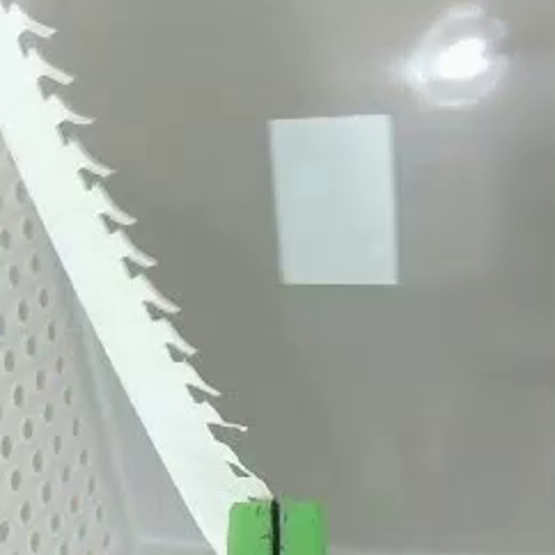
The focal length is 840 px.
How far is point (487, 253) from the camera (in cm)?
23.3
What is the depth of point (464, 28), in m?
0.211
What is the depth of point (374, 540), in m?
0.281
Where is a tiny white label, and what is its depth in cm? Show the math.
Location: (331, 159)
Opposite edges: (329, 119), (338, 284)
Size in the image = √((338 - 329)² + (284 - 119)²) = 165 px
Actual size ≈ 4.9 cm
Depth = focal length × actual size / size in the image = 840 × 4.9 / 165 = 24.9 cm
